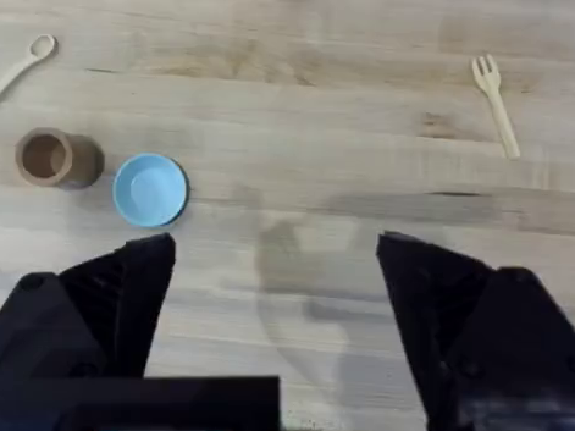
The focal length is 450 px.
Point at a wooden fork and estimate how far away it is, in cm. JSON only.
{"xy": [496, 101], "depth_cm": 47.2}
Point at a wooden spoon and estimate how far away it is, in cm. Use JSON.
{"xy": [17, 70], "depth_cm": 49.1}
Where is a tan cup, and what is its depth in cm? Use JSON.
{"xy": [48, 158], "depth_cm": 46.5}
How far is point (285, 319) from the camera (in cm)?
47.9
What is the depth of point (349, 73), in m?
0.481
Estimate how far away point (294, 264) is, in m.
0.479
